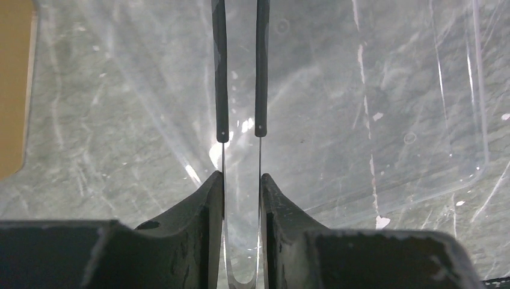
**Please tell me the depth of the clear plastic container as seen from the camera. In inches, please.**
8.8

